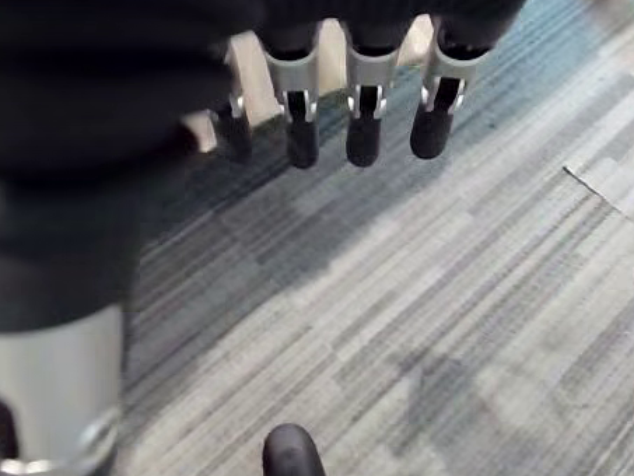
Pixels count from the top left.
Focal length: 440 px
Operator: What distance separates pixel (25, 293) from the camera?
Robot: The depth at pixel (25, 293) is 88mm.
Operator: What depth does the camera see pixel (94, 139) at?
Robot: The range from the camera to pixel (94, 139) is 73mm.
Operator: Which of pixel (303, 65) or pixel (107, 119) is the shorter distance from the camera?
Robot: Measured from the camera, the closer of pixel (303, 65) and pixel (107, 119) is pixel (107, 119).
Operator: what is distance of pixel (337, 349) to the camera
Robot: Looking through the camera, pixel (337, 349) is about 583mm away.
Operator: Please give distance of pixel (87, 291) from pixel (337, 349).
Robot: The distance of pixel (87, 291) from pixel (337, 349) is about 513mm.
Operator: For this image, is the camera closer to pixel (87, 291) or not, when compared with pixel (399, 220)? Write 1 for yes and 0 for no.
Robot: 1
